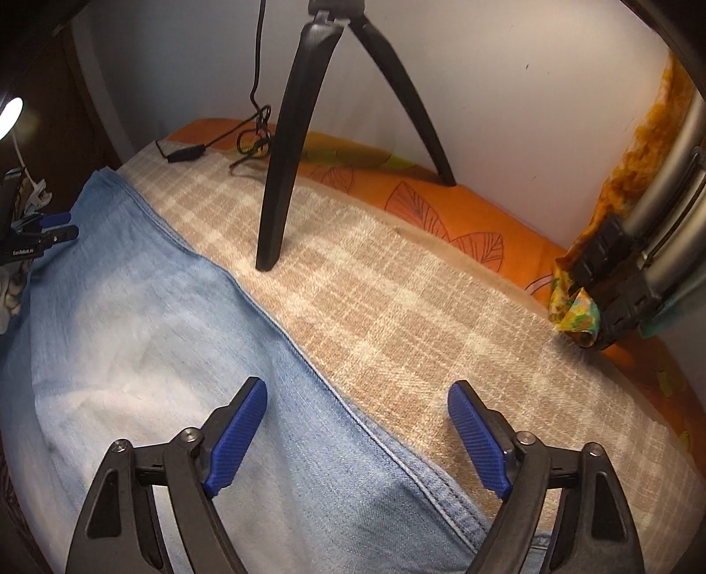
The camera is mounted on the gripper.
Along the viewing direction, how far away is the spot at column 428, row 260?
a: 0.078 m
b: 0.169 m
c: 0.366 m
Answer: b
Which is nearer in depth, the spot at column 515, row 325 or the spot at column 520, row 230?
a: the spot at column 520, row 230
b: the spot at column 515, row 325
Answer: b
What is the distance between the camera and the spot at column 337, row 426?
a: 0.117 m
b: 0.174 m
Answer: a
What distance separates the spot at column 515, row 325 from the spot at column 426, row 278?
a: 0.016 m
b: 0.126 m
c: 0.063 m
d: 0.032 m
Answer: c
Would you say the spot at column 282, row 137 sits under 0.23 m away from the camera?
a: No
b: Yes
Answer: b
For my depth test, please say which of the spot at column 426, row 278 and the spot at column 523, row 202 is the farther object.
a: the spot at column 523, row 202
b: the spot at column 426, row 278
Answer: a
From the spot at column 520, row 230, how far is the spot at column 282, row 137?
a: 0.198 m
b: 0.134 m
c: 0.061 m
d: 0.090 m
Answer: a
